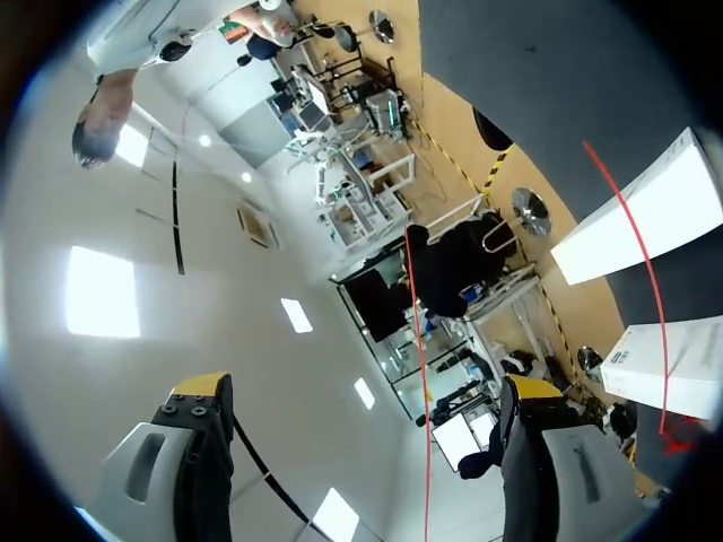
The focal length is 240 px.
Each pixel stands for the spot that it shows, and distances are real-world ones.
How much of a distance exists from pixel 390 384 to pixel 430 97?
19.794 ft

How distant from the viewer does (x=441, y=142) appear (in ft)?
6.20

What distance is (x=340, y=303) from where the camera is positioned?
6169mm

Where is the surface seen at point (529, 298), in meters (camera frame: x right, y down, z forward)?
(1.577, 0.222, 1.930)

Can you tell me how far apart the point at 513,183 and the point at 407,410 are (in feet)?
19.48

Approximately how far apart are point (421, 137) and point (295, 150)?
1752mm

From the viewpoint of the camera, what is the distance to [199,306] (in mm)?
1786

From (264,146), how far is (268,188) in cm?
113.9

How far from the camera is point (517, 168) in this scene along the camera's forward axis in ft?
3.91

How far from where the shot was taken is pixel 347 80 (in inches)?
77.38

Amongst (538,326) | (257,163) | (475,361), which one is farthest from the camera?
(257,163)

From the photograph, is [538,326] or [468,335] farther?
[538,326]

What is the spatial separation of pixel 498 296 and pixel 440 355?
14.728ft

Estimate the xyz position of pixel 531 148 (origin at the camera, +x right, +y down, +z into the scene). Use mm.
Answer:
(283, -220, 294)

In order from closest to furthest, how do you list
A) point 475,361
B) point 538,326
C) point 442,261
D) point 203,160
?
point 442,261, point 475,361, point 538,326, point 203,160

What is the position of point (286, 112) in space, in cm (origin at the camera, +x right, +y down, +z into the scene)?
(-188.8, -381.6, 437.3)

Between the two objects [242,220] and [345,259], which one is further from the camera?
[345,259]

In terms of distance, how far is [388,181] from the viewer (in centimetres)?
433.8

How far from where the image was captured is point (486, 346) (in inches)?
60.53

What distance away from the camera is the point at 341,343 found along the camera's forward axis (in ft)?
15.75

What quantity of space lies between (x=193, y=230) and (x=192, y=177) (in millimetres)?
1044

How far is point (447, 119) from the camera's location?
1532 mm

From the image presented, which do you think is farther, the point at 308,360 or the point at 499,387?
the point at 308,360
